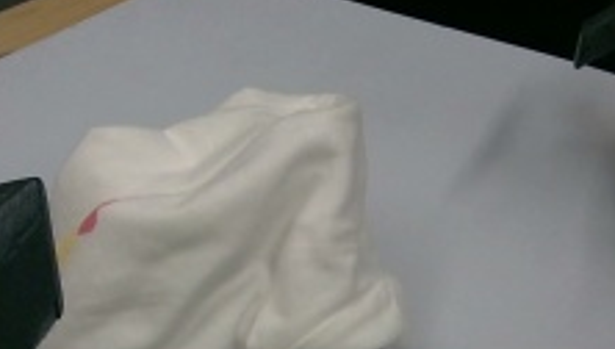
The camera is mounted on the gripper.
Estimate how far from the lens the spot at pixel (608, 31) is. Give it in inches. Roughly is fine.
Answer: Approx. 14 inches.
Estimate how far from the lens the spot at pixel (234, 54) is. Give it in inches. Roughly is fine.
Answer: Approx. 19 inches.
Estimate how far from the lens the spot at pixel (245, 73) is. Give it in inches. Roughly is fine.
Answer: Approx. 18 inches.
